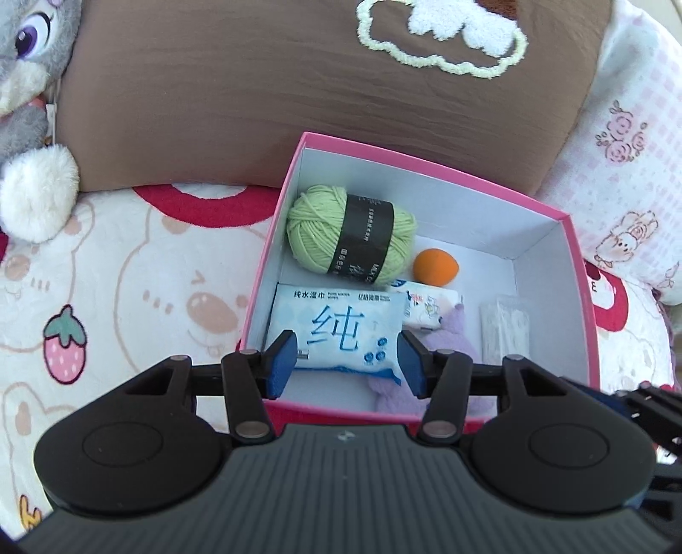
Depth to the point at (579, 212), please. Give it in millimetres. 347 millimetres
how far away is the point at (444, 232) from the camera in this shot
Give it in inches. 13.3 inches
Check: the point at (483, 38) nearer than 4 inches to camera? no
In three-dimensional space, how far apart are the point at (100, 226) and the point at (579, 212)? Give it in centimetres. 60.2 centimetres
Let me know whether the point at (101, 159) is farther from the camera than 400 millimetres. no
